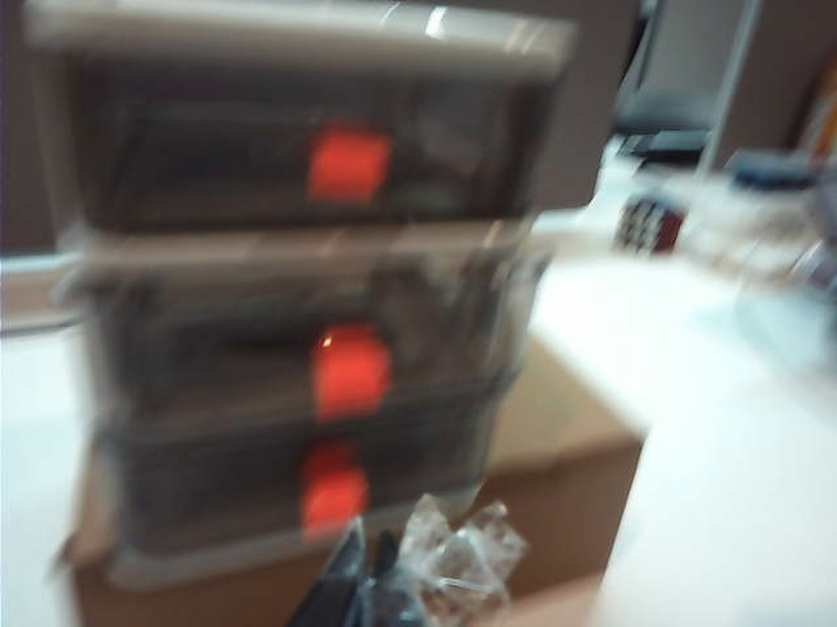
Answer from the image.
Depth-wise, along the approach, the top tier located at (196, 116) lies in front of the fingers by 7.7cm.
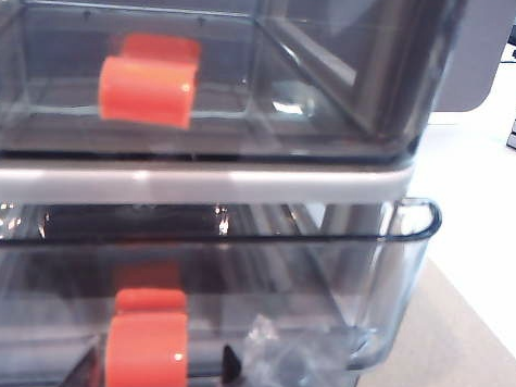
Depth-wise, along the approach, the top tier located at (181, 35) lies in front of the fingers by 2.9cm.
